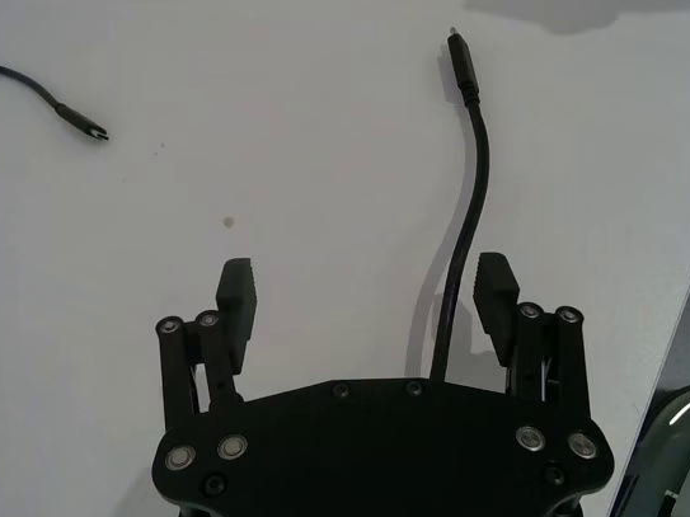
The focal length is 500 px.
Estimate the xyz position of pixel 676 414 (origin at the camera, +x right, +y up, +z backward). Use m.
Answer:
(0.566, -0.267, -0.846)

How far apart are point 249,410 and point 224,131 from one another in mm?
175

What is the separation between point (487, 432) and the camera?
10.4 cm

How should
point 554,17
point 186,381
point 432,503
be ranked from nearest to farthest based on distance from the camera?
point 432,503 < point 186,381 < point 554,17

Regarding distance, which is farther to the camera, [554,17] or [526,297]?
[554,17]

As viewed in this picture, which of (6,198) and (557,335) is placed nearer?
(557,335)

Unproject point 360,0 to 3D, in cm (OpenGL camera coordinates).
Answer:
(0.9, 14.3, -27.3)

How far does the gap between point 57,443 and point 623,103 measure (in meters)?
0.283

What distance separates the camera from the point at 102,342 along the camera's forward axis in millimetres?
219

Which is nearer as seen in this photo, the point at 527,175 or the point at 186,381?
the point at 186,381

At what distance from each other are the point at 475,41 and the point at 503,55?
0.055 feet

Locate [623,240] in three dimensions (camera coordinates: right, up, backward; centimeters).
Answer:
(10.9, 0.7, -19.4)

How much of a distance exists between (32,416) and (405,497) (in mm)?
189

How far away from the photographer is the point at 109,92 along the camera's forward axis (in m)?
0.276

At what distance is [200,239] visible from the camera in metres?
0.229

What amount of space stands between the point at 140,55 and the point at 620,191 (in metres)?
0.260

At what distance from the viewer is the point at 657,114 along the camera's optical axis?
21.3 cm

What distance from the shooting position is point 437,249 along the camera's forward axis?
207 millimetres

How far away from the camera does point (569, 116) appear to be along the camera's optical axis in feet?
0.725

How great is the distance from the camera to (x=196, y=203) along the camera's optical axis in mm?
237

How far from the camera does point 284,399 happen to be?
113mm

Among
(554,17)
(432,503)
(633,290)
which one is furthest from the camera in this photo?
(554,17)

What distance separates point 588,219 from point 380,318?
3.68 inches
